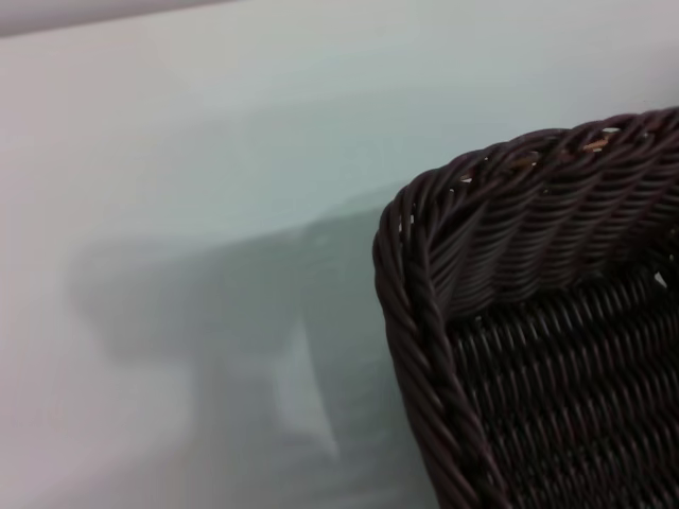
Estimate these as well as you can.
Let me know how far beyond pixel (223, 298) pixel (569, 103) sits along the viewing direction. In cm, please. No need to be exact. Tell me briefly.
Around 7 cm, I think.

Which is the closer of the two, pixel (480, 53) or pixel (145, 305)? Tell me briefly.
It's pixel (145, 305).

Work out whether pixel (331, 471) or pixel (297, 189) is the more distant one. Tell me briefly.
I think pixel (297, 189).

